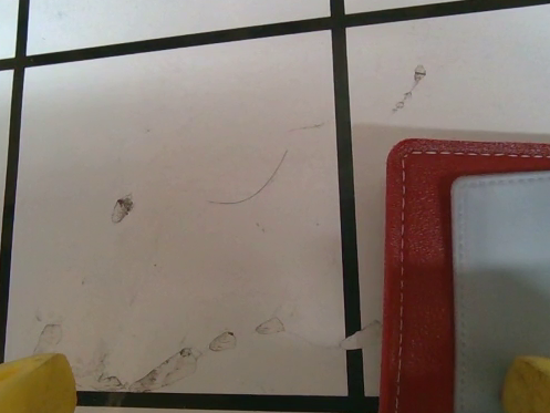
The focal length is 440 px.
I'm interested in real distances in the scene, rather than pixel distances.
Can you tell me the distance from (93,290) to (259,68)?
0.08 metres

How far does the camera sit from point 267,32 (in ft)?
0.41

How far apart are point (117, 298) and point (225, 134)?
0.05 metres

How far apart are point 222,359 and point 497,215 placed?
0.07 metres

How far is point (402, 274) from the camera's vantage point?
10.2 centimetres

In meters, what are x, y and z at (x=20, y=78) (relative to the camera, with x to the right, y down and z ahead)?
(-0.080, -0.040, 0.138)

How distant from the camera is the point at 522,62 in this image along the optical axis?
109 mm

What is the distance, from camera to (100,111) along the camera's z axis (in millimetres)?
131

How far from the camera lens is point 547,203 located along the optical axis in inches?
3.75

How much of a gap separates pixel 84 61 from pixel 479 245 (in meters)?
0.12

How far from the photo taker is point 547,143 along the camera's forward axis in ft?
0.33

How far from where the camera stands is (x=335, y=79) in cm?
11.8

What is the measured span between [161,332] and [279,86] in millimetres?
74

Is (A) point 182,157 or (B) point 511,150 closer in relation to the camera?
(B) point 511,150

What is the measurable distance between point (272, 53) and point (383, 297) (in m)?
0.07

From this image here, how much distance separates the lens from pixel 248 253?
115 mm

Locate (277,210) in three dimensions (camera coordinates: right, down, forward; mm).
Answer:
(1, 1, 115)

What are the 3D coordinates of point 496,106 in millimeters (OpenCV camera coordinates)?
(56, -25, 109)

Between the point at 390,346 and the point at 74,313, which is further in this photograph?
the point at 74,313

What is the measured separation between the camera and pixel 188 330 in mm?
114
